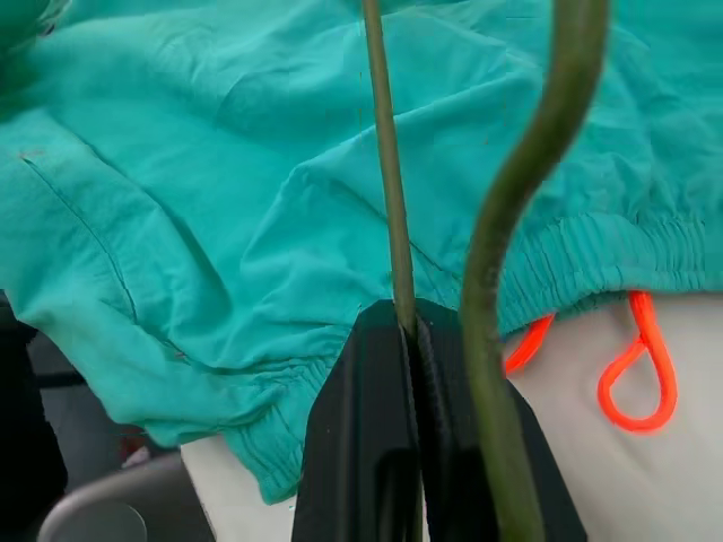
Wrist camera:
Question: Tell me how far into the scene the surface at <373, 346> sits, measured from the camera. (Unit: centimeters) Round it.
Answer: It's about 7 cm away.

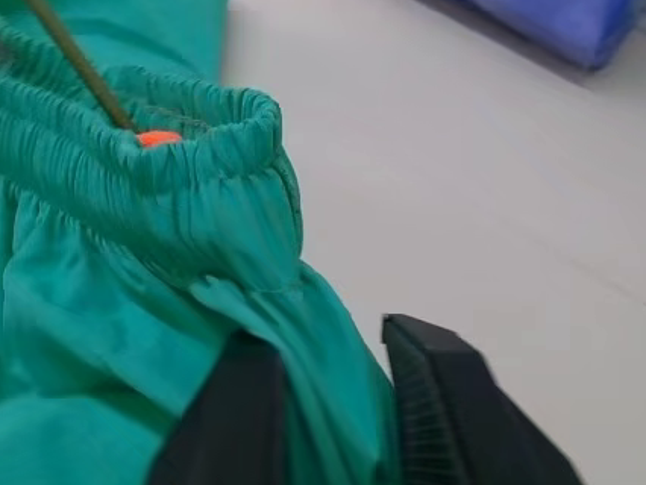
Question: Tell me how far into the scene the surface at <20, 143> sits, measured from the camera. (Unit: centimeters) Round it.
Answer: It's about 11 cm away.

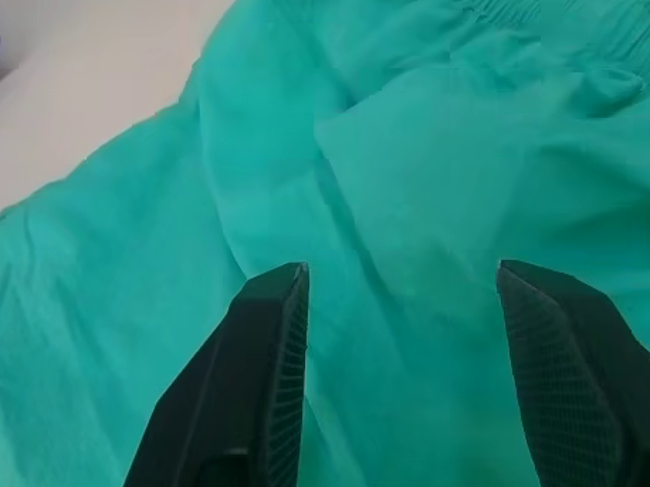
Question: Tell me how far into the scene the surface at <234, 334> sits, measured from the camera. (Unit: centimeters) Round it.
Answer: It's about 8 cm away.

